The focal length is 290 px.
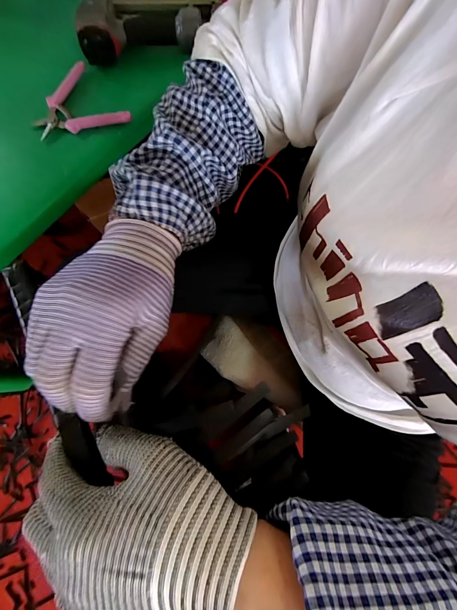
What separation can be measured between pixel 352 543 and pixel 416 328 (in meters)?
0.13

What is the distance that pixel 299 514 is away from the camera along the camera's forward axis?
171mm

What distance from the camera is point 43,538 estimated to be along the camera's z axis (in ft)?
0.58

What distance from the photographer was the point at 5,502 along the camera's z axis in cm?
74.2

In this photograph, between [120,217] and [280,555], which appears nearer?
[280,555]

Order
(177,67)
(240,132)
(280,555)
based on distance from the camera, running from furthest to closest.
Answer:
1. (177,67)
2. (240,132)
3. (280,555)

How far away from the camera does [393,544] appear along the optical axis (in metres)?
0.18

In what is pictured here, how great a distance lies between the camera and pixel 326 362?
0.35 meters

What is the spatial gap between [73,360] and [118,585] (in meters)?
0.12

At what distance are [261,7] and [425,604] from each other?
1.295 ft

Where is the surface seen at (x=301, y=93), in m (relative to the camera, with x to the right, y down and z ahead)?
(0.065, -0.186, 0.237)

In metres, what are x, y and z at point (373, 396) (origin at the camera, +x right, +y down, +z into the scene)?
(0.173, 0.107, 0.340)

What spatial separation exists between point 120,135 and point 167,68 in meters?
0.14

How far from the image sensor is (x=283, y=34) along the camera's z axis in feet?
0.68

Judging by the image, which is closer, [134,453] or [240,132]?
[134,453]

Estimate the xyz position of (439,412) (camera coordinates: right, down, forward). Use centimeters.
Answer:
(15.8, 7.9, 21.3)

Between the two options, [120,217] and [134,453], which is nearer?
[134,453]

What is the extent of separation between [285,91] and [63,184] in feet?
1.13

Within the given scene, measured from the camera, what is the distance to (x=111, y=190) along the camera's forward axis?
759 mm

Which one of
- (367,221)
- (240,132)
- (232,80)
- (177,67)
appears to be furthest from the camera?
(177,67)

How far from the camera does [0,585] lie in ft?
2.32

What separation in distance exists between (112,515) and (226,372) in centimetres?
38.8

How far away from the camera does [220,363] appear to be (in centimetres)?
55.2
